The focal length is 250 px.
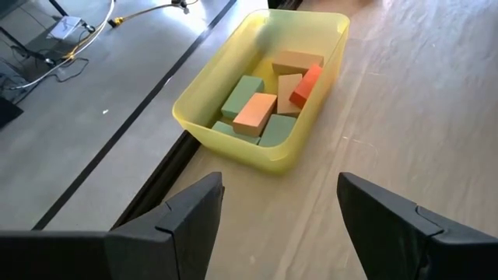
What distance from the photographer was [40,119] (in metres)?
1.937

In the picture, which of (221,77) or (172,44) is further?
(172,44)

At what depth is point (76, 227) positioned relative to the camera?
4.306 feet

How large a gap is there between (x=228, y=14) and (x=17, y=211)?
203.6cm

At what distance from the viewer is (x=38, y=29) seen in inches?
100.26

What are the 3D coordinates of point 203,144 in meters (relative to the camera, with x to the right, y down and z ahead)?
(-0.054, 0.002, 0.280)

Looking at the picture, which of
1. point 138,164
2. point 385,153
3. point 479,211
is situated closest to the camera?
point 479,211

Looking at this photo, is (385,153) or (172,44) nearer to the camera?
(385,153)

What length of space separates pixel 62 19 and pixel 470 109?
3324mm

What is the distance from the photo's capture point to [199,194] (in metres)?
0.083

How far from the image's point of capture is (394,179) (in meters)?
0.227

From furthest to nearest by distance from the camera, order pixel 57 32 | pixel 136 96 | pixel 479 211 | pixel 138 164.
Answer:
pixel 57 32
pixel 136 96
pixel 138 164
pixel 479 211

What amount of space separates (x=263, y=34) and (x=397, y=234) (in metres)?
0.316

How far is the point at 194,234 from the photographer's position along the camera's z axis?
0.073 m

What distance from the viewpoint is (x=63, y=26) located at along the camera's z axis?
7.894ft

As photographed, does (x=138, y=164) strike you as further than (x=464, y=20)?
Yes

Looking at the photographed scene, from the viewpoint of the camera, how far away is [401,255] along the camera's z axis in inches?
2.58

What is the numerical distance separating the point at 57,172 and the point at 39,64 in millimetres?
1515

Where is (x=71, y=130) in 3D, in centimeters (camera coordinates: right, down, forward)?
(-127.6, -8.7, 177.5)

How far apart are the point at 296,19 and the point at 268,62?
7.0 centimetres

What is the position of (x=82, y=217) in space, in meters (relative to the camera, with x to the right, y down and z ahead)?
(-0.904, 0.406, 1.338)

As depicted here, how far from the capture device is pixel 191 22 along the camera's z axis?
2222 millimetres

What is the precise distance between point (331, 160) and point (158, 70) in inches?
76.37
